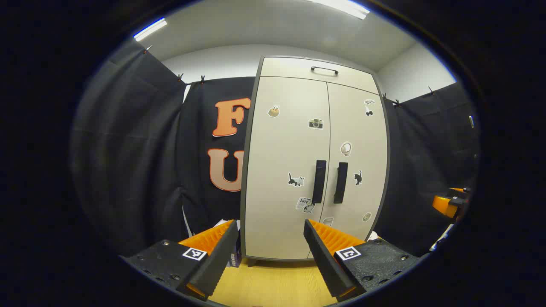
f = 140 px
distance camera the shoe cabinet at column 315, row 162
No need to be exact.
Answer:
Roughly 42 cm.
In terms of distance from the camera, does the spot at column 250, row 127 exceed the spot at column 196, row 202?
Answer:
Nope.
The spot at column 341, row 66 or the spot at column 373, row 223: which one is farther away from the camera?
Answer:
The spot at column 341, row 66.
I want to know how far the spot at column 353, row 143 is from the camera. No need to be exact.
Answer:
Roughly 41 cm.
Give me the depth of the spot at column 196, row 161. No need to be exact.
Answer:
Roughly 92 cm.
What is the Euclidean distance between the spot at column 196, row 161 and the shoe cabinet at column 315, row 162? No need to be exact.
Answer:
Roughly 87 cm.
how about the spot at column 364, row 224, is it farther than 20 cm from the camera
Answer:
Yep.
